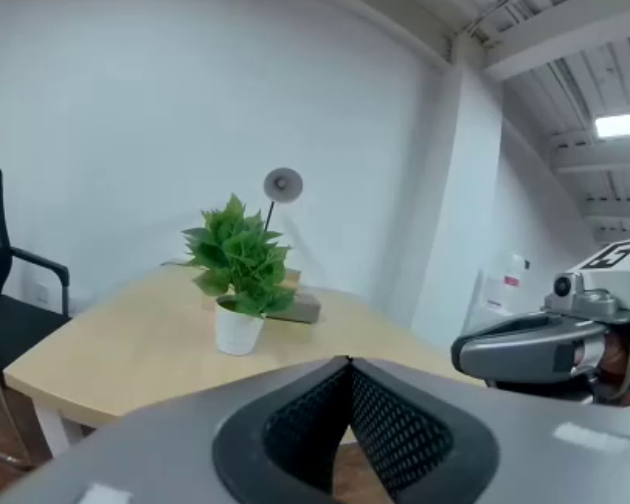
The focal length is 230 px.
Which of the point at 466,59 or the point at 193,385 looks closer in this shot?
the point at 193,385

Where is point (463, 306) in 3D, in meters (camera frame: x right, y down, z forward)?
(1.000, 0.377, 1.385)

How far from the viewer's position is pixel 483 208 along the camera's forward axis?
1.356 meters

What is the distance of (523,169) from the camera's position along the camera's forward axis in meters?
1.893

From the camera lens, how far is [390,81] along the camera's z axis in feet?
4.170

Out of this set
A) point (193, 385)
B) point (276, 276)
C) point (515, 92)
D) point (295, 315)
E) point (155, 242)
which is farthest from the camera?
point (515, 92)

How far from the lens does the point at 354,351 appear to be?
0.581 meters

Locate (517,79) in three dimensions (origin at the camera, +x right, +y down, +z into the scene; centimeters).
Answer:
(192.1, -171.4, 147.0)

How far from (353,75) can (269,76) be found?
50.4cm

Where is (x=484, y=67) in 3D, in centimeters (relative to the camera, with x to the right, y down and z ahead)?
(128.4, -146.9, 125.8)

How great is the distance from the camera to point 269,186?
83.0 centimetres

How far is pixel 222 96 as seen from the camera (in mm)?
1015

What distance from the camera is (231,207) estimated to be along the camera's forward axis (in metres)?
0.389

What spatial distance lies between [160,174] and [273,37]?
94.4 cm

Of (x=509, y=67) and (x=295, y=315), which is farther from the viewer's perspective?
(x=509, y=67)

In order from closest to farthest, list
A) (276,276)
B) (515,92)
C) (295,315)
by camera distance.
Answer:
1. (276,276)
2. (295,315)
3. (515,92)

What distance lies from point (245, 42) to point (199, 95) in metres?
0.393

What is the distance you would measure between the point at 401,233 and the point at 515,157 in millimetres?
1819

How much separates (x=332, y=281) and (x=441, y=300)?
0.700 meters

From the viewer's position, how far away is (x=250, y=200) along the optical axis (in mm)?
1135

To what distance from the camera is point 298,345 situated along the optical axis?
1.804 ft

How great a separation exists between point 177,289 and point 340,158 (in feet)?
3.330

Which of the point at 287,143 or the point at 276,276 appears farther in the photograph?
the point at 287,143
